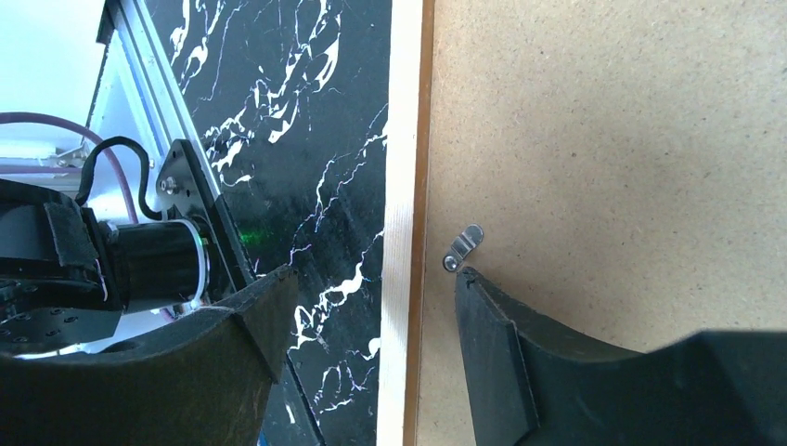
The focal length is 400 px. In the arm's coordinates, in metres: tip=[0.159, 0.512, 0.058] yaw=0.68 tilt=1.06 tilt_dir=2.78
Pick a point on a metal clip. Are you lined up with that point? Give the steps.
Metal clip: pixel (461, 249)
Where the gripper would land if lowered straight down: (409, 268)
Error right in the picture ≈ 0.023 m
Error up in the picture ≈ 0.009 m
Picture right, in the arm's axes = (cos(yaw), sin(yaw)) = (cos(0.68), sin(0.68)) = (0.778, 0.629)
Picture up, in the arm's axes = (-sin(yaw), cos(yaw)) = (-0.629, 0.778)
Move = error right × picture right + error up × picture up = 0.023 × (0.778, 0.629) + 0.009 × (-0.629, 0.778) = (0.012, 0.021) m
Goal = tip + move = (0.159, 0.512) + (0.012, 0.021) = (0.171, 0.533) m
Length of the move = √(0.012² + 0.021²) = 0.024 m
Lined up (within 0.02 m)? 0.024 ≥ 0.02, so no
